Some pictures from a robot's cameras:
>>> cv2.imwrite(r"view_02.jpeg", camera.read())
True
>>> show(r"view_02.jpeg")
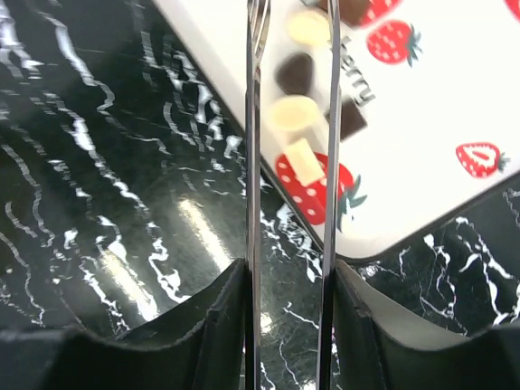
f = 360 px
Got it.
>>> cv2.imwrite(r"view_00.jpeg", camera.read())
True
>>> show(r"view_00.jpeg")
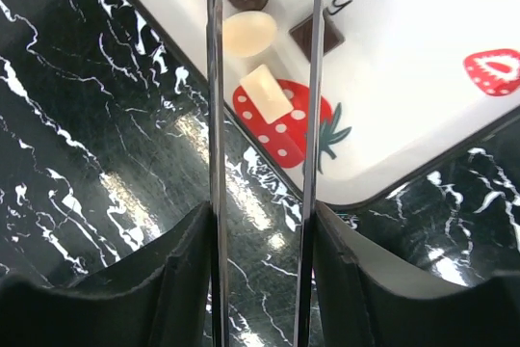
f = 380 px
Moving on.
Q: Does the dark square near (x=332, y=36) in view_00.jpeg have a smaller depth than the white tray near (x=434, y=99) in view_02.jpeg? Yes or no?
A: Yes.
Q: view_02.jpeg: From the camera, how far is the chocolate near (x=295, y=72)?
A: 0.285 m.
